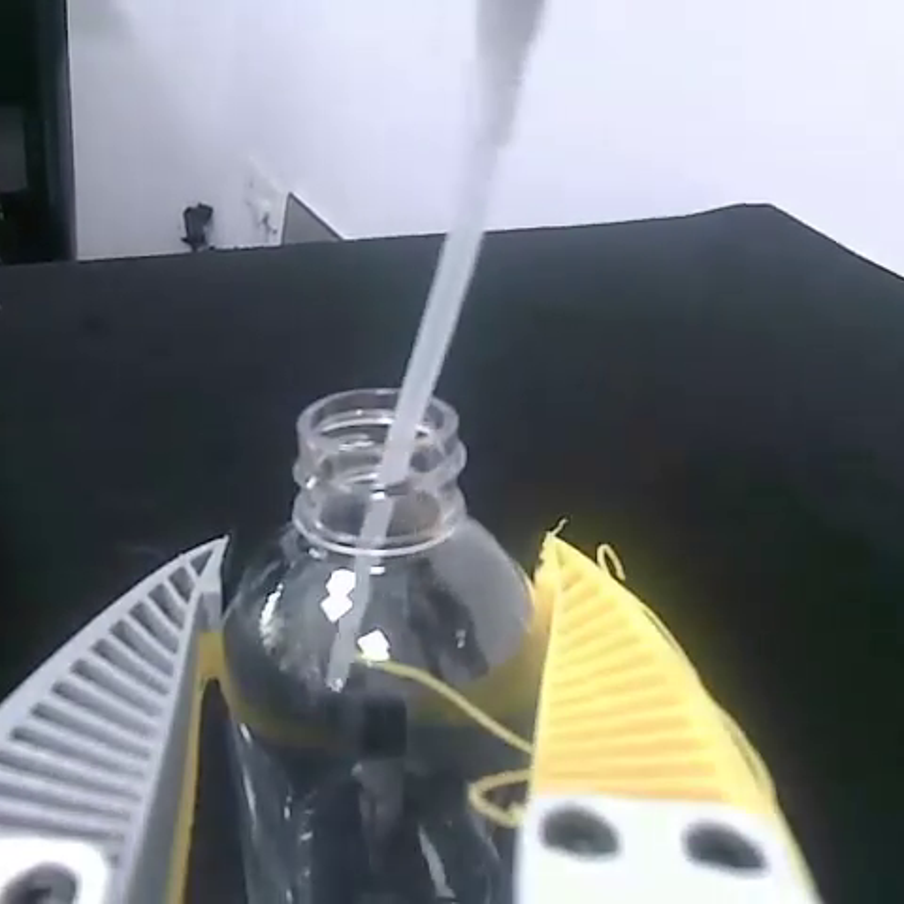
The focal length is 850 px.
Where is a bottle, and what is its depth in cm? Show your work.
Pixel: (356, 761)
Endpoints: (225, 646), (543, 646)
Span in pixels = 543 - 225 = 318 px
Actual span ≈ 4.2 cm
Depth = focal length × actual span / span in pixels = 850 × 4.2 / 318 = 11.2 cm
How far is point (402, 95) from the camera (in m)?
1.087
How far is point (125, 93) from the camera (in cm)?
160.1
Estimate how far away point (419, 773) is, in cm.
10.6
